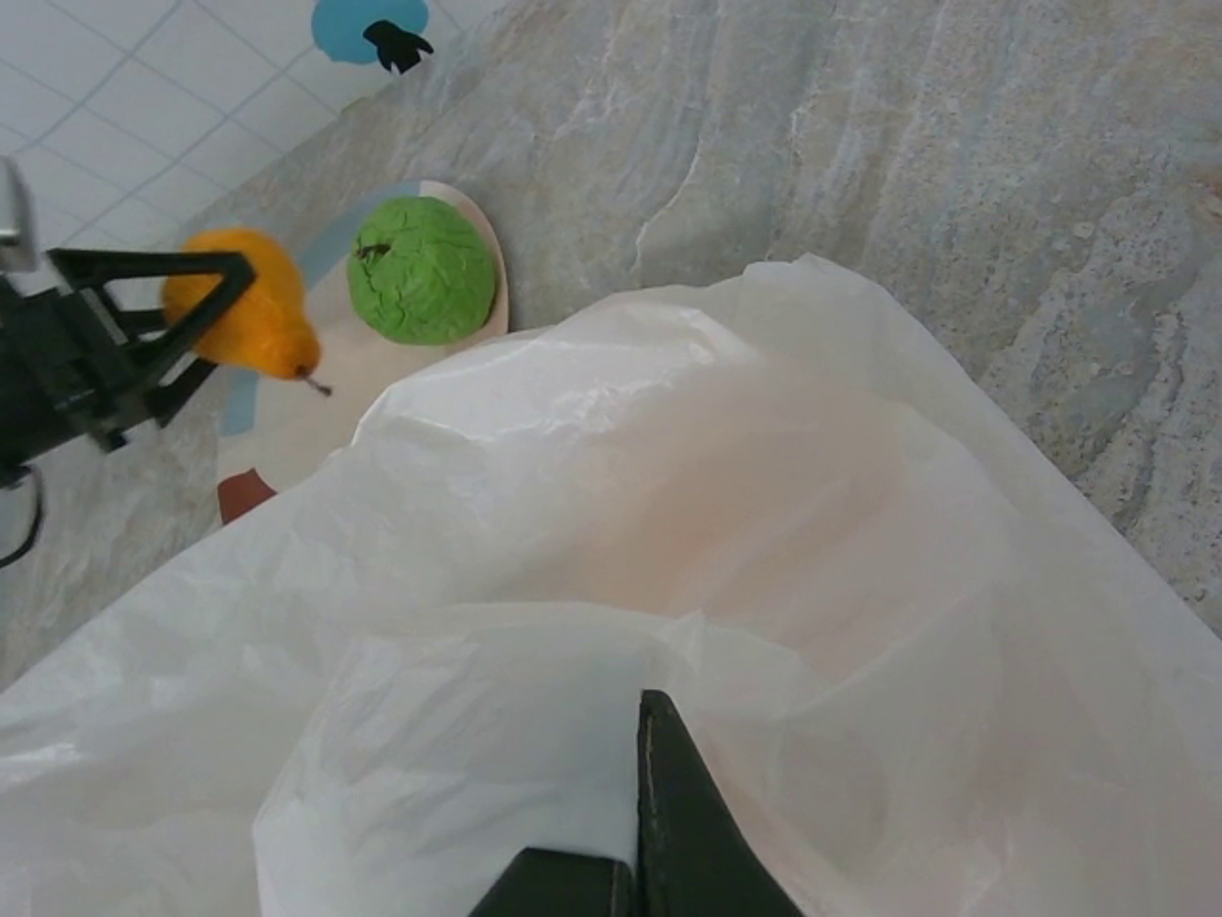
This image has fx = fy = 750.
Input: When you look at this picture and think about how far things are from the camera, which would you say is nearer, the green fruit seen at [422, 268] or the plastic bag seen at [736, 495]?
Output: the plastic bag
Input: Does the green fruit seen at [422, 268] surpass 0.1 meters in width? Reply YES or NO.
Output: NO
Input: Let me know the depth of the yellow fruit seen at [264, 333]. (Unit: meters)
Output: 0.358 meters
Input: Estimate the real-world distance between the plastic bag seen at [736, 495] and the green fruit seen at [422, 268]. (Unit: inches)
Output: 7.4 inches
